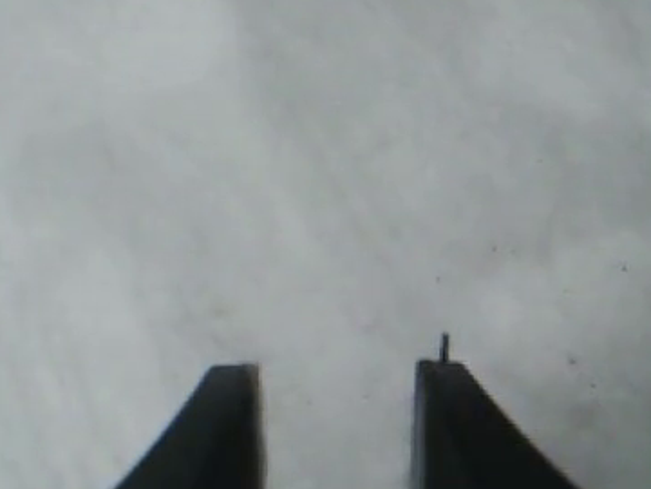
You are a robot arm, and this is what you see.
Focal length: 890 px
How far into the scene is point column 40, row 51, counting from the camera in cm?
I'd estimate 24.1 cm.

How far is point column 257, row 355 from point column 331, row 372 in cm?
My estimate is 1.9 cm.

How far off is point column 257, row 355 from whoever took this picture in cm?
Close to 23.1 cm.

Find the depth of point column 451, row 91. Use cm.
About 23.4 cm.

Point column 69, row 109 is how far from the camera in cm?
It's roughly 23.9 cm from the lens.

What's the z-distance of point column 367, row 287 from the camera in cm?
I'd estimate 23.1 cm.

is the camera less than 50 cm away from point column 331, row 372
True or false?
true

